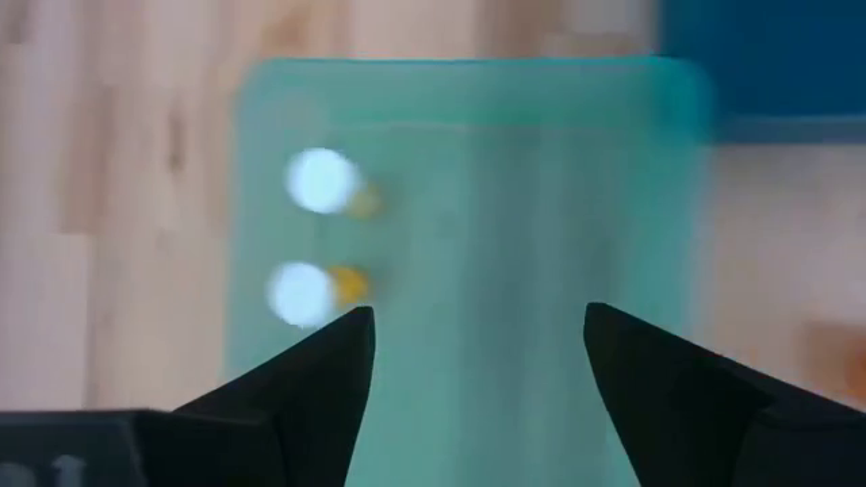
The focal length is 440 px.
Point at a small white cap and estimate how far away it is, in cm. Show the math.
Location: (322, 176)
Endpoints: (293, 160), (349, 201)
Size in pixels = √((349 - 293)² + (201 - 160)²) = 69 px
Real size ≈ 3.0 cm
Depth = focal length · real size / size in pixels = 440 · 3.0 / 69 = 19.1 cm
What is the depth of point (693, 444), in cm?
6.6
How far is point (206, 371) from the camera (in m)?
0.253
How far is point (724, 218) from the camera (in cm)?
22.4
